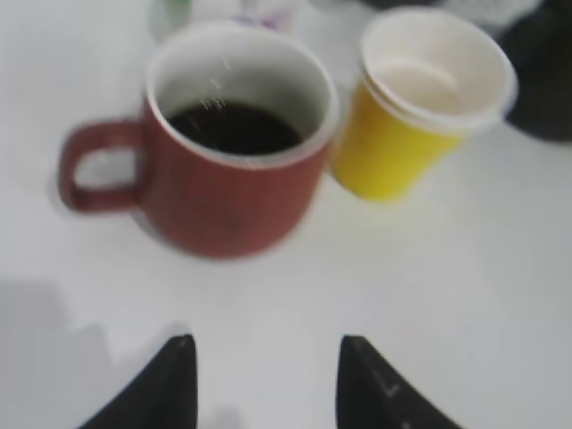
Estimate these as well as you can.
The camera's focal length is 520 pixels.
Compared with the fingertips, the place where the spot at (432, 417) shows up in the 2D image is lower.
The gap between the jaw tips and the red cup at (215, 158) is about 87 millimetres.
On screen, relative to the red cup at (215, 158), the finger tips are lower.
